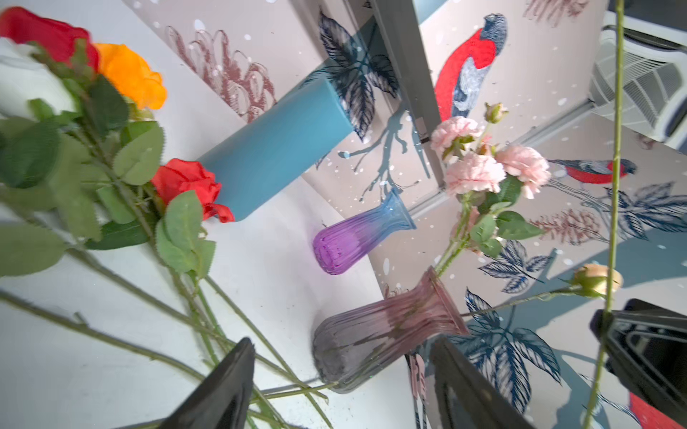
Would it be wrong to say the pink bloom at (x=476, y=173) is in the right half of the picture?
no
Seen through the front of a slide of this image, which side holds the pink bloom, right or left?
right
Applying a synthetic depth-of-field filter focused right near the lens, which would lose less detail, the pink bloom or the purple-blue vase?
the pink bloom
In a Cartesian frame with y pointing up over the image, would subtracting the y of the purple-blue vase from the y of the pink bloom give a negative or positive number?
positive
